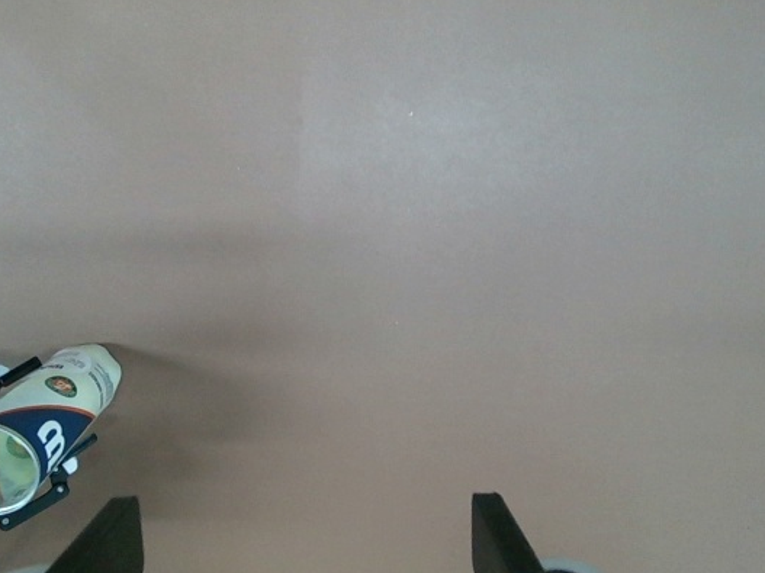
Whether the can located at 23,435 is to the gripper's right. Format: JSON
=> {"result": false}
